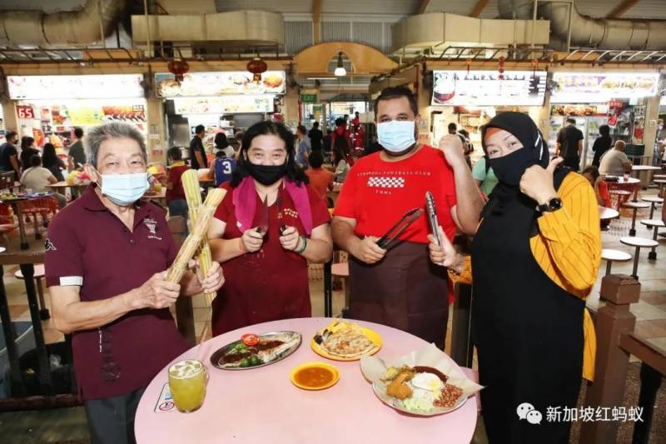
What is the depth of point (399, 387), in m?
1.38
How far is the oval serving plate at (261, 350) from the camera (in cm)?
168.6
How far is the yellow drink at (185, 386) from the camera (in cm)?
133.2
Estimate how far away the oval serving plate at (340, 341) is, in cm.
170.0
